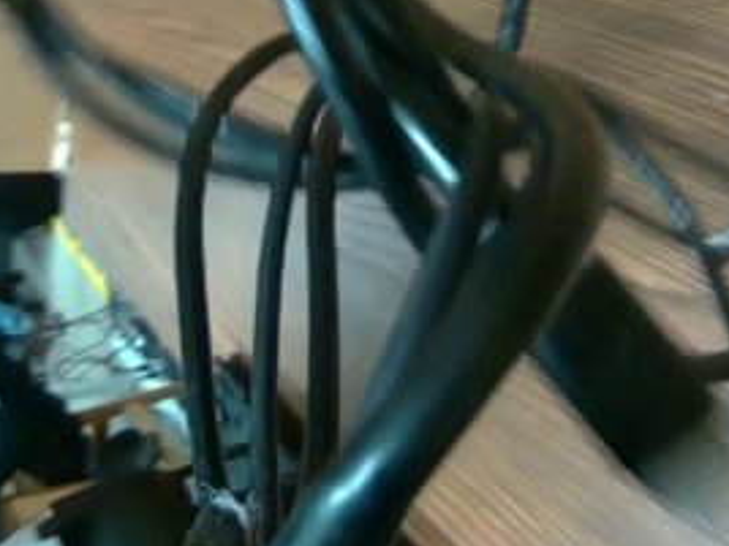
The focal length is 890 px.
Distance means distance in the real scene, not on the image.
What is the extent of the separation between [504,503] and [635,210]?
15.8 cm

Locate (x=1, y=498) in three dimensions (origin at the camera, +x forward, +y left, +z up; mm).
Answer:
(1885, 786, -487)

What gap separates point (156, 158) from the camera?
2.370ft

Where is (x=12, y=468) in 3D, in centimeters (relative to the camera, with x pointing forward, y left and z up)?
(189.5, 76.7, -42.5)

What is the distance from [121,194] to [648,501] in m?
0.568

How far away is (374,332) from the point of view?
49.6 centimetres

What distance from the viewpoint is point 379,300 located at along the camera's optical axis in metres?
0.491

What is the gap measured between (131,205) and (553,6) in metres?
0.494

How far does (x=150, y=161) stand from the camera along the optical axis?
28.86 inches

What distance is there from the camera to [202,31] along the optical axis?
63.5cm

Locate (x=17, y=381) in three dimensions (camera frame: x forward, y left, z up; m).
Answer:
(2.055, 0.822, -0.257)

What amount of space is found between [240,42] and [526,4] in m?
0.271

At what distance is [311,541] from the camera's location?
0.069m

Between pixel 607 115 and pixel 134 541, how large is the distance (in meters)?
0.287

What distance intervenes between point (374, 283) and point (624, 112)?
0.185m

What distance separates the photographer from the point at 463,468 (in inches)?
17.63

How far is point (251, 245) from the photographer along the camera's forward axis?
0.599m

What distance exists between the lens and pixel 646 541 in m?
0.364
